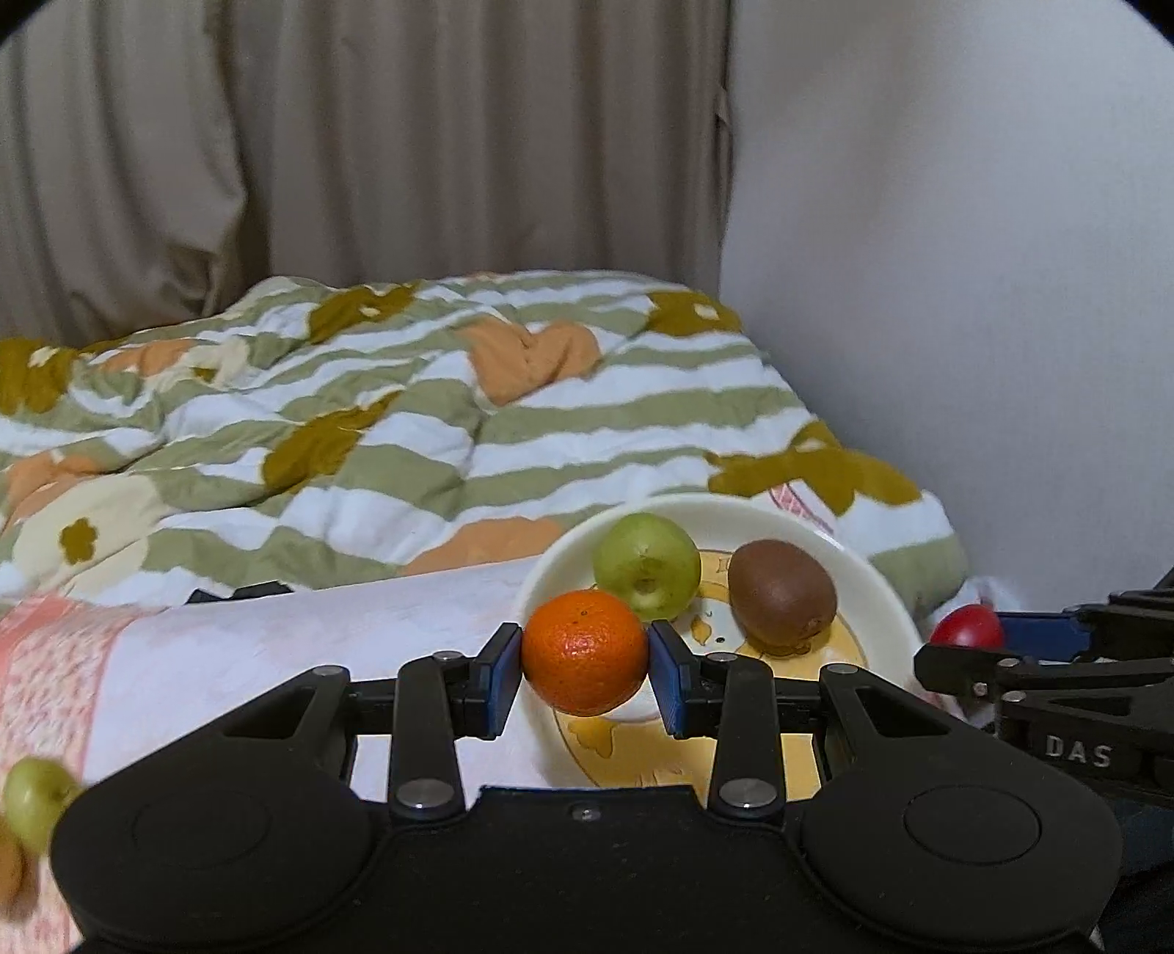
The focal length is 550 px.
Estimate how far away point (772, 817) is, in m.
0.06
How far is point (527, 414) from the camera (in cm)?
74.9
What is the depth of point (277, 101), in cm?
77.1
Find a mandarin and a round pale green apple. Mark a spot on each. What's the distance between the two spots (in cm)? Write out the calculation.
Mandarin: pixel (585, 647), depth ~ 13.6 cm
Round pale green apple: pixel (646, 561), depth ~ 24.7 cm
Difference across the image ~ 2.9 cm
Depth difference = 24.7 - 13.6 = 11.1 cm
Distance = sqrt(difference across the image**2 + depth difference**2) = sqrt(2.9**2 + 11.1**2) = 11.5 cm
